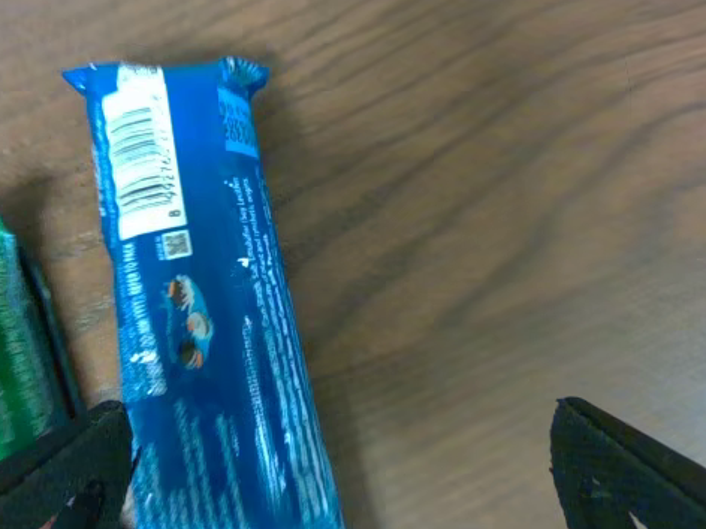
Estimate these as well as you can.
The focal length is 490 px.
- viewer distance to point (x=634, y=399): 0.153 meters
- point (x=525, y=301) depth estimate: 0.155 meters
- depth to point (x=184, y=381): 0.107 meters
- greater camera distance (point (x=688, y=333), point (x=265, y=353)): point (x=688, y=333)
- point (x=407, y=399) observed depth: 0.148 meters
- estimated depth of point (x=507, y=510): 0.145 meters
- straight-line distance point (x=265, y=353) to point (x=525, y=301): 0.087 meters
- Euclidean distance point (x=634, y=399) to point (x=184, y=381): 0.134 meters
